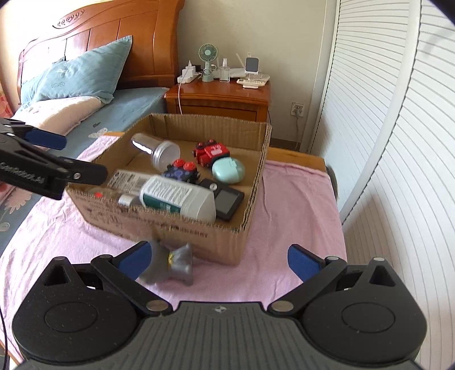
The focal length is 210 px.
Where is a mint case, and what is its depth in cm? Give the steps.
Pixel: (228, 170)
Edge pixels: (212, 165), (244, 176)
Size in the image = sqrt((244 - 212)^2 + (176 - 165)^2) = 34 px
Actual size: about 5.4 cm
Depth = focal length * actual size / size in the image = 210 * 5.4 / 34 = 33.4 cm
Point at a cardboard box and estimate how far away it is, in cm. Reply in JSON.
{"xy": [176, 230], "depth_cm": 22.2}
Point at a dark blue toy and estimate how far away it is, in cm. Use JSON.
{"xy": [181, 171], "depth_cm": 30.8}
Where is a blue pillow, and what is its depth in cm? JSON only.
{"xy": [82, 74], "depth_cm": 80.3}
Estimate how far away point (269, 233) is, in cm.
28.8
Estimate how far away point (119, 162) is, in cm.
35.2
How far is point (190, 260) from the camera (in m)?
0.22
